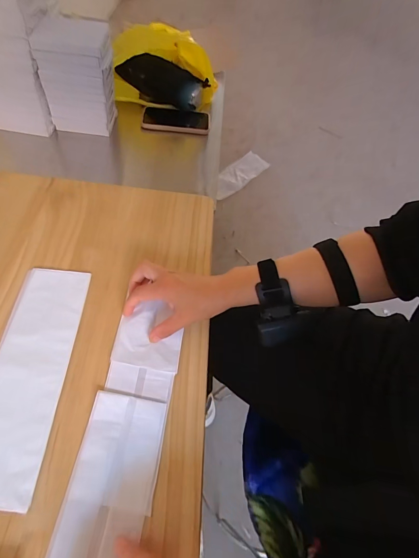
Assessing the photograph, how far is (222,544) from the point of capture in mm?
741

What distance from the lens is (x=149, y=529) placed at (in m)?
0.313

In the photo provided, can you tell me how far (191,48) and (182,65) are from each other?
0.192 feet

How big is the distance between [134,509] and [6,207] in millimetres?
440

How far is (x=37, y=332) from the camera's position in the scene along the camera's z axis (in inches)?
14.31

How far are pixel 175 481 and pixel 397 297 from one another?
11.88 inches

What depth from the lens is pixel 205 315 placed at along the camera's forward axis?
0.363 metres

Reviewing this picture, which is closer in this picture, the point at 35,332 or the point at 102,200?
the point at 35,332

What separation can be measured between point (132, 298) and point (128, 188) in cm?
22.4

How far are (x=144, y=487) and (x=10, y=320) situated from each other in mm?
246

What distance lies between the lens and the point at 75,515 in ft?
0.990

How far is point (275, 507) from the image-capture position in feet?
1.360

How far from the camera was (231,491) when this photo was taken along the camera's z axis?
80.2cm

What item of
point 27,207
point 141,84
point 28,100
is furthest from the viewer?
point 141,84

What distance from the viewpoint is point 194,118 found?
713 millimetres

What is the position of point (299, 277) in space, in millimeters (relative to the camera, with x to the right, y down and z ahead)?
(100, -6, 353)

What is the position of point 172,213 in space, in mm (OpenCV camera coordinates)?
(-64, -114, 479)

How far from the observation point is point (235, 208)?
4.039 ft

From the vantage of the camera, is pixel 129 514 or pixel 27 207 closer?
pixel 129 514

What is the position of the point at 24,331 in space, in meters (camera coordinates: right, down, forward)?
(-0.235, 0.064, 0.360)

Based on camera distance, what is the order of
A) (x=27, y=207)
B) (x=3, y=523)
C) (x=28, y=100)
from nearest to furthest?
1. (x=3, y=523)
2. (x=27, y=207)
3. (x=28, y=100)

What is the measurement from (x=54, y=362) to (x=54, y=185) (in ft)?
0.980

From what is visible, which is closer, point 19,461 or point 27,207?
point 19,461
